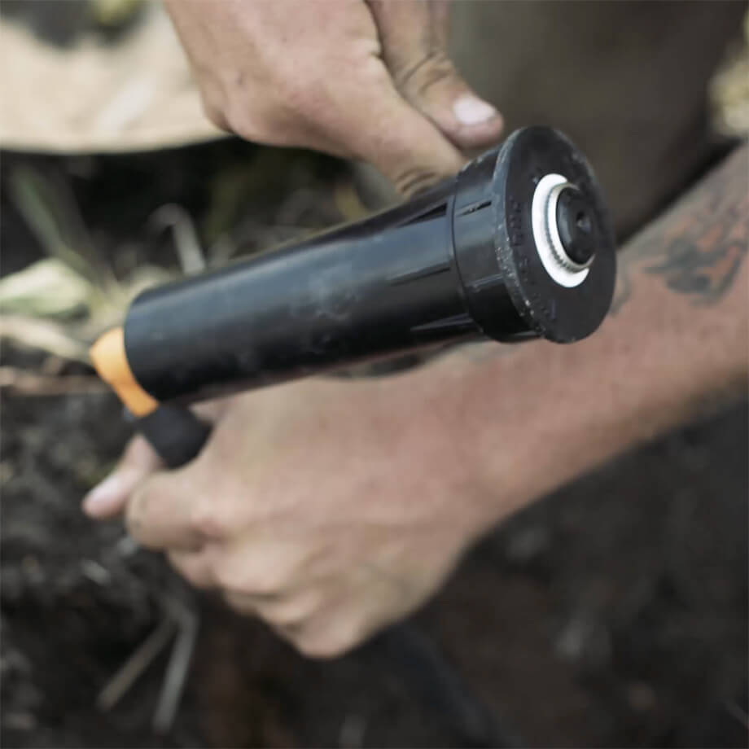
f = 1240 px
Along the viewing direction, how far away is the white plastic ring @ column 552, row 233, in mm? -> 305 mm
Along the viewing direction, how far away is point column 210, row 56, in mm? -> 347 mm
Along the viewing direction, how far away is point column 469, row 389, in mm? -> 398 mm
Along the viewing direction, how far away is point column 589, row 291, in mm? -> 322 mm
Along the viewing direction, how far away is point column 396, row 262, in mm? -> 319 mm
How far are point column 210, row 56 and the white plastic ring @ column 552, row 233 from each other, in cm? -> 11.3 cm
